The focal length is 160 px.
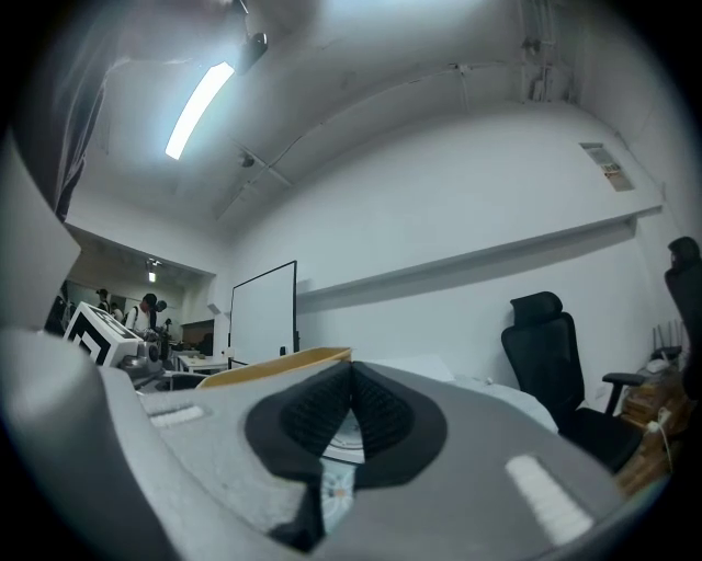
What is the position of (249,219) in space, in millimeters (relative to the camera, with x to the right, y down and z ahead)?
(-1734, -1030, 2464)

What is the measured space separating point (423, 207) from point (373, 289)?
2.309 ft

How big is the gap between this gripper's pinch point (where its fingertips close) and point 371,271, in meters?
1.05

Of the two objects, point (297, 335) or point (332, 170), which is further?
point (332, 170)

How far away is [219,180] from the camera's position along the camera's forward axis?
1778 mm

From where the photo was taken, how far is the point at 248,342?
142.5cm

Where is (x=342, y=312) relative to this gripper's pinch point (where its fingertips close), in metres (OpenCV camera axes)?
(-0.066, 0.214, 1.226)

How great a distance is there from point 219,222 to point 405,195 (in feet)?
10.00

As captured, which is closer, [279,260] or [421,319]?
[421,319]

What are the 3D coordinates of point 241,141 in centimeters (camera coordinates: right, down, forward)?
(-125.2, -158.2, 134.9)

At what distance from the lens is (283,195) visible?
205.1cm

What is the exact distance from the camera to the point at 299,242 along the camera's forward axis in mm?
1603

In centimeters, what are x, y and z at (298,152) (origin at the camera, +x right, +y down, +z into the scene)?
(-61.3, -148.3, 159.9)

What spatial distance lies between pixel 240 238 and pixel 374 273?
8.297ft

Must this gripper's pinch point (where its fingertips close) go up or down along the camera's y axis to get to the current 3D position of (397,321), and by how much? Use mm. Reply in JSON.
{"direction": "down", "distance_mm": 234}

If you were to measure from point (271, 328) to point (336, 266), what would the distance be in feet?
2.47

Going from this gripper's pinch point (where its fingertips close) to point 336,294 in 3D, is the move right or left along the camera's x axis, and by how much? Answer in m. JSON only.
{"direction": "left", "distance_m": 0.126}

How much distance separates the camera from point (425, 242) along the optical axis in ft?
3.29

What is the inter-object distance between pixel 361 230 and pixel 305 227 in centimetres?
66.9

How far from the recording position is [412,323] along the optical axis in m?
1.05

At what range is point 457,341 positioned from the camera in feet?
2.92

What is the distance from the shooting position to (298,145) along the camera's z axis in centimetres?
150.6

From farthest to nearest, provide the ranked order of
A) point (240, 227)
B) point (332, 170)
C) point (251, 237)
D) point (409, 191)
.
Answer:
point (240, 227) → point (251, 237) → point (332, 170) → point (409, 191)

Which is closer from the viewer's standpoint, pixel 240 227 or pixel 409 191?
pixel 409 191

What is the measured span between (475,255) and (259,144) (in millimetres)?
2368

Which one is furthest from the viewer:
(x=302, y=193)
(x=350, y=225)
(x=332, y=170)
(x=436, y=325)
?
(x=302, y=193)

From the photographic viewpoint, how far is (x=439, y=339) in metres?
0.95
